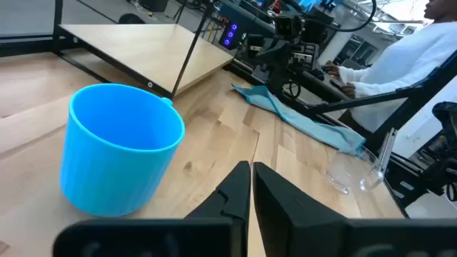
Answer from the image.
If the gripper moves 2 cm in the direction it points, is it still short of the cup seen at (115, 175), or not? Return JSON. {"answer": true}
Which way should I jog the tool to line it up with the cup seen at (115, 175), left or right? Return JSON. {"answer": "left"}
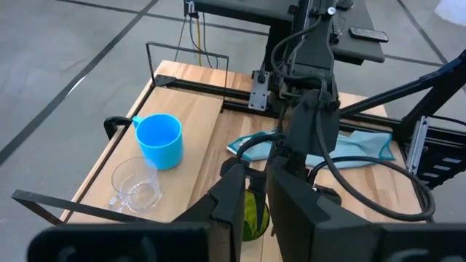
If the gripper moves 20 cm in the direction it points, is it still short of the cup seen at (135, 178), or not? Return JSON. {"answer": true}
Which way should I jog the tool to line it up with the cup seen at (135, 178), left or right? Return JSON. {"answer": "left"}
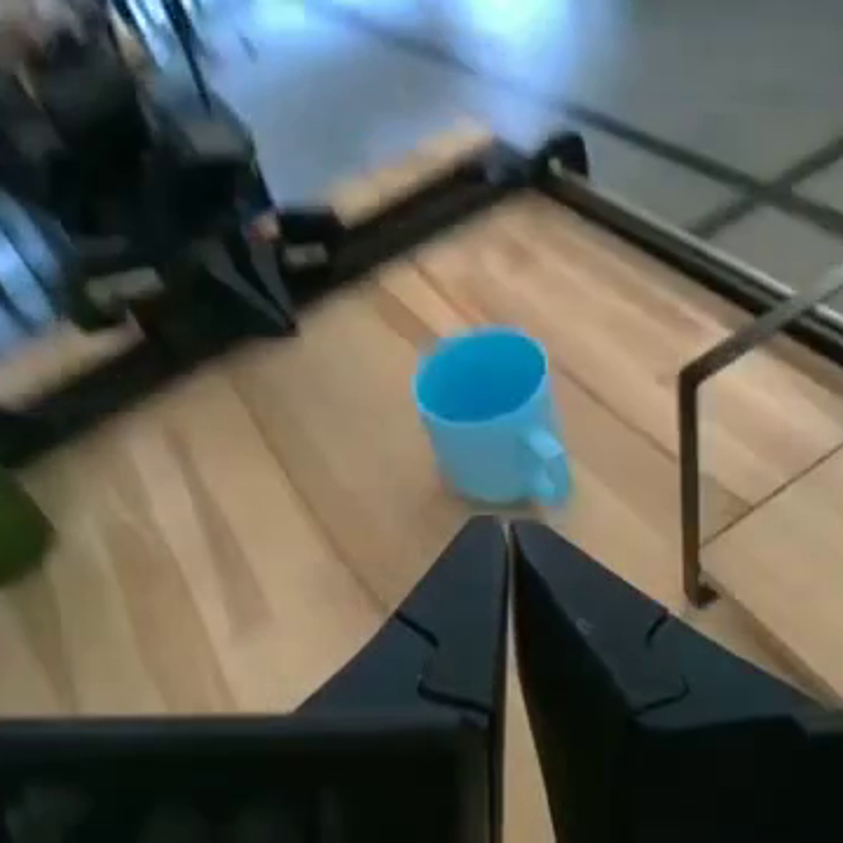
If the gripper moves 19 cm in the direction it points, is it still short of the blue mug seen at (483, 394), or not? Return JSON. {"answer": true}
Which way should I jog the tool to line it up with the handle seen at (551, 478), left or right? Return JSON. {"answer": "right"}
